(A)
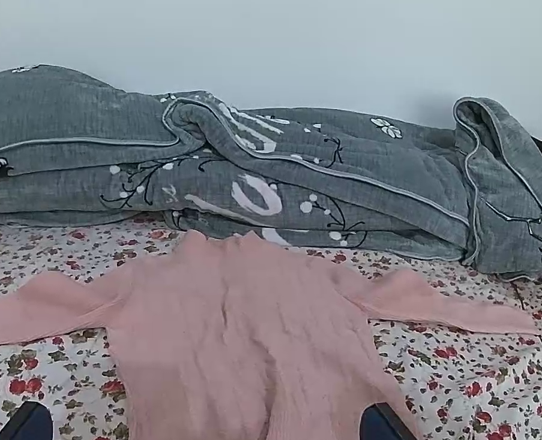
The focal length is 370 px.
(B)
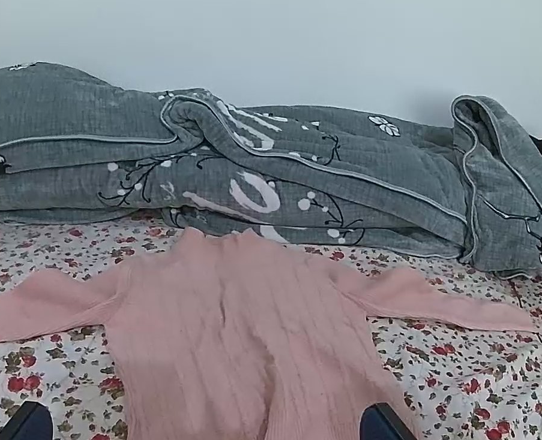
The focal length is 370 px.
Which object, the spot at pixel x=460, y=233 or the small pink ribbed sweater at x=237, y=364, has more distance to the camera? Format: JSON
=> {"answer": "spot at pixel x=460, y=233"}
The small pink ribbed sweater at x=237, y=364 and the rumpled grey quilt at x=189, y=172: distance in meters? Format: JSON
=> {"answer_m": 0.374}
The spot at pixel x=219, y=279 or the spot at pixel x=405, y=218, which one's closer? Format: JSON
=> {"answer": "spot at pixel x=219, y=279"}
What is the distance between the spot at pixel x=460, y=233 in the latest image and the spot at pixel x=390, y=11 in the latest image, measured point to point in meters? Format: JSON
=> {"answer_m": 0.598}
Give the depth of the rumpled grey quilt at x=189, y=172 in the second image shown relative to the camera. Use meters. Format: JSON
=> {"answer_m": 0.649}
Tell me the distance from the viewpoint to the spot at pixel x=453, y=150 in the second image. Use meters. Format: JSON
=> {"answer_m": 0.833}
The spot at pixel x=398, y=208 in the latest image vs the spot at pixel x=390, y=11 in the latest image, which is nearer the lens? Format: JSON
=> {"answer": "spot at pixel x=398, y=208 in the latest image"}
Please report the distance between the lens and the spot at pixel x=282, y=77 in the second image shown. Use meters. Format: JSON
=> {"answer_m": 0.911}
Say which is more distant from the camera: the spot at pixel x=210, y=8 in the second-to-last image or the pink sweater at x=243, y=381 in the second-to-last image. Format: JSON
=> {"answer": "spot at pixel x=210, y=8 in the second-to-last image"}
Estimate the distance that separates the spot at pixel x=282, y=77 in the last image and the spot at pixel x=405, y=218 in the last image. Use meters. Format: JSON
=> {"answer_m": 0.476}
